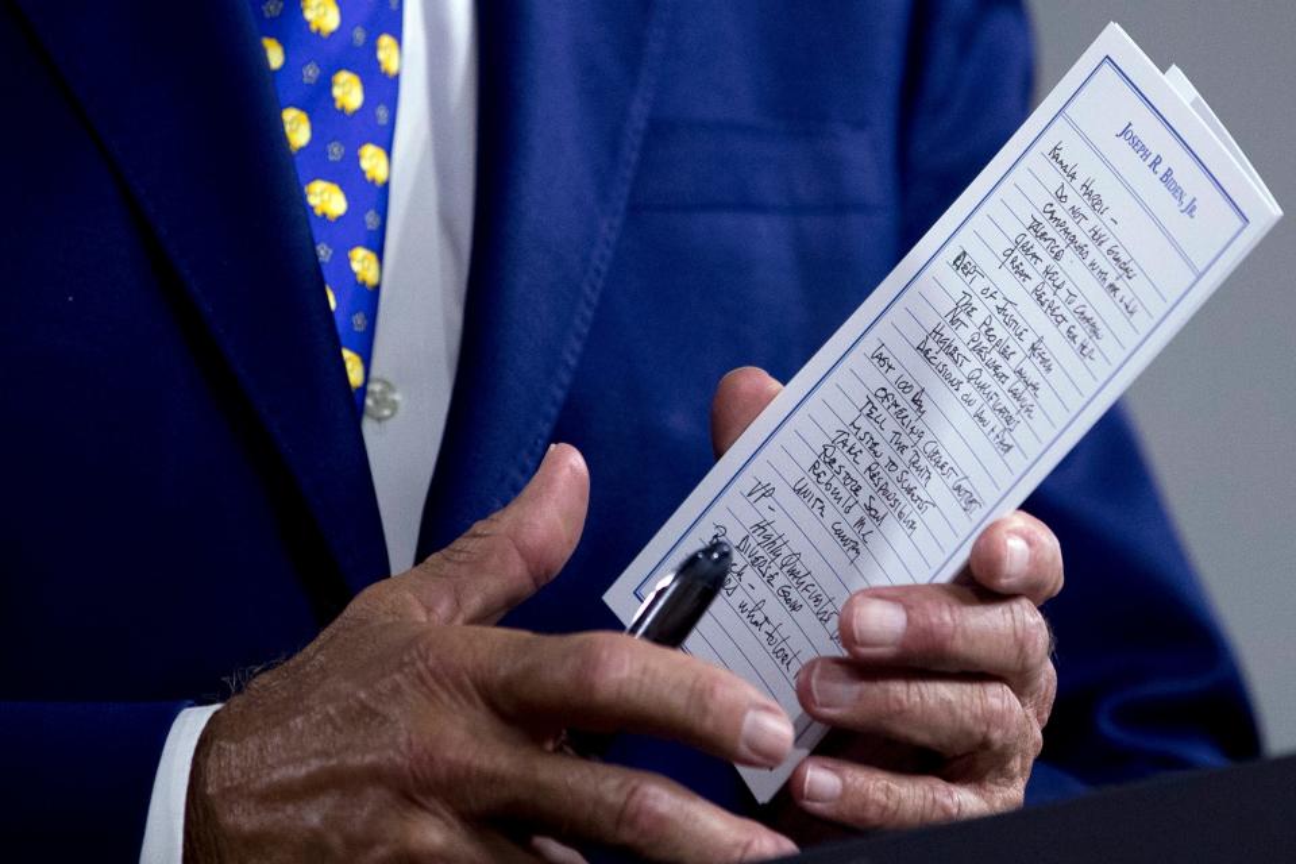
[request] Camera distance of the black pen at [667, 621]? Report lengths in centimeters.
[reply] About 59.2 centimeters.
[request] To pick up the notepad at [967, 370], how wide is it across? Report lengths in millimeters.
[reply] About 79 millimeters.
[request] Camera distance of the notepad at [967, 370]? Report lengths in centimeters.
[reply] About 62.6 centimeters.
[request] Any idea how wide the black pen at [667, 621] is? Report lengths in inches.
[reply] About 0.5 inches.
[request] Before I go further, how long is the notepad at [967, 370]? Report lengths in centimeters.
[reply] About 20.3 centimeters.
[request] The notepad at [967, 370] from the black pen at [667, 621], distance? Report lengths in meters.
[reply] About 0.110 meters.
